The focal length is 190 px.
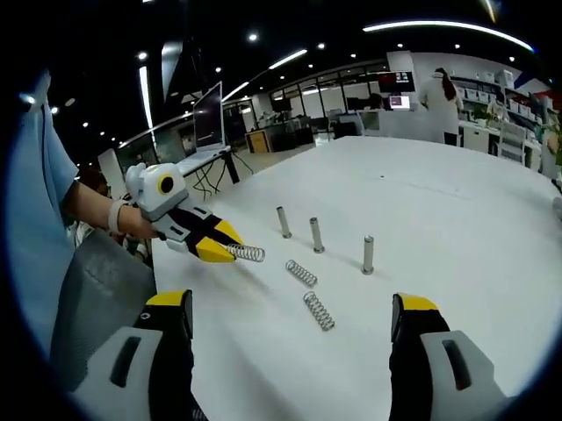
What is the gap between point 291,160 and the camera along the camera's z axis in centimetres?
82.0

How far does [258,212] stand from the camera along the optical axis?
1.460ft

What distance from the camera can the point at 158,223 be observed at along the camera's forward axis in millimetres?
211

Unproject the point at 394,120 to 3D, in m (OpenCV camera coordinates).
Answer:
(0.667, -0.586, 0.920)

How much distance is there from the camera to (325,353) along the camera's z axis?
146 millimetres

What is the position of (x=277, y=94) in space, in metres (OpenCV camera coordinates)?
(-0.341, -3.902, 5.149)

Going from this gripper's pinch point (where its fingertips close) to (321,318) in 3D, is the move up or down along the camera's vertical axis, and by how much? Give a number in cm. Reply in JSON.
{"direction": "down", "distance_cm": 5.2}

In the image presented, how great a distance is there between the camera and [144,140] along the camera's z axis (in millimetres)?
4087

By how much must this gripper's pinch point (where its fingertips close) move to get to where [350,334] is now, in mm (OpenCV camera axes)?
(62, 65, 32)

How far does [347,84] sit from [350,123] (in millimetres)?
1790

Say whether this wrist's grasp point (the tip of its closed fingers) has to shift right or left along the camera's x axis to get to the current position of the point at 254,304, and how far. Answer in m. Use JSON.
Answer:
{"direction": "left", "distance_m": 0.049}

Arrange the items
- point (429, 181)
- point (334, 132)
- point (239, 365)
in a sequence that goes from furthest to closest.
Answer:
point (334, 132) → point (429, 181) → point (239, 365)

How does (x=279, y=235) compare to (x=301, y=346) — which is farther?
(x=279, y=235)

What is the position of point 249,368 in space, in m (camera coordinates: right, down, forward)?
(-0.041, 0.164, 0.143)

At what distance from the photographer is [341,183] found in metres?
0.480

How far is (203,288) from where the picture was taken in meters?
0.262

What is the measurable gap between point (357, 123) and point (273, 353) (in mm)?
4890

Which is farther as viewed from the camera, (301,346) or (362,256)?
(362,256)

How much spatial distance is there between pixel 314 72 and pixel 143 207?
609.3 centimetres

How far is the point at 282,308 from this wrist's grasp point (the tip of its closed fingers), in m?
0.101

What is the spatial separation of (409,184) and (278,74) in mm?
5885

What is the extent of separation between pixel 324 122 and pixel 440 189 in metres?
5.429

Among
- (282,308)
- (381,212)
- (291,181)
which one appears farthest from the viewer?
(291,181)

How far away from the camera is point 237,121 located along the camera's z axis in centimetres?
530.0

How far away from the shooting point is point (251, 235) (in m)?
0.368

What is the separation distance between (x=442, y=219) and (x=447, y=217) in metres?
0.015

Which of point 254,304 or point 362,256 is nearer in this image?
point 254,304
